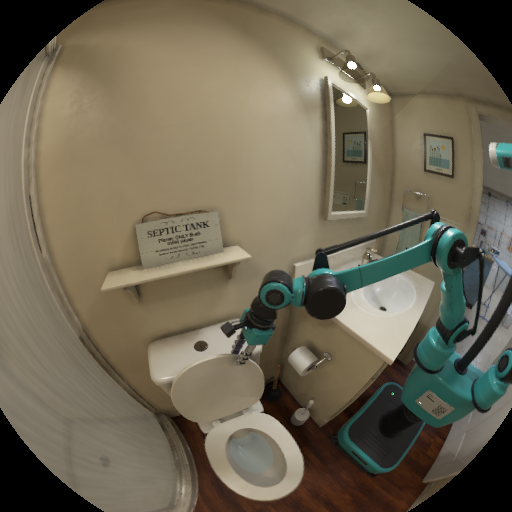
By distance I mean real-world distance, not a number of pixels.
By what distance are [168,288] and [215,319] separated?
231 mm

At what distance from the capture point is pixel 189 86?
0.315 metres

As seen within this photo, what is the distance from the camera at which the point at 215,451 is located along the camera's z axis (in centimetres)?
39.2

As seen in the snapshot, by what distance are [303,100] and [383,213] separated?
98.1cm

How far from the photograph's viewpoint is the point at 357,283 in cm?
33.7

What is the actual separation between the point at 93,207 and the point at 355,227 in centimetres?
114.7

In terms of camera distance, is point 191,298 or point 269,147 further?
point 191,298

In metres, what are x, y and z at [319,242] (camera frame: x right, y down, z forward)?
(0.289, -0.061, 0.780)

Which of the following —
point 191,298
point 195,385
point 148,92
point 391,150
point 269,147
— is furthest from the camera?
point 391,150

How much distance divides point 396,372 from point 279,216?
164.2 cm

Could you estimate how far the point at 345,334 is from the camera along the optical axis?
0.548 meters

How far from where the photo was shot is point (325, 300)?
0.309m

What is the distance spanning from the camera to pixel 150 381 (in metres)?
0.602

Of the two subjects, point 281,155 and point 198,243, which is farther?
point 281,155

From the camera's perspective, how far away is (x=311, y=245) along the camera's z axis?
0.760 metres

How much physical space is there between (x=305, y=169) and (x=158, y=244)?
56.1 centimetres

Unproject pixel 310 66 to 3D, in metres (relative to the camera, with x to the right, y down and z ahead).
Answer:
(0.227, -0.790, 0.419)

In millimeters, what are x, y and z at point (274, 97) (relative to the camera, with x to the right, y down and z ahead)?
(62, -533, 435)

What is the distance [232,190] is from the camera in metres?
0.507

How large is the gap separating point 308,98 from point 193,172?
0.538m

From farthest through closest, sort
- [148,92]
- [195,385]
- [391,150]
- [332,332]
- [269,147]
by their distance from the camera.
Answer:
[391,150], [332,332], [269,147], [195,385], [148,92]

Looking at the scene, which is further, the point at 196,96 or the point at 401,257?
the point at 196,96

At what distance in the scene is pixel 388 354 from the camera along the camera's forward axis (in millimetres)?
384
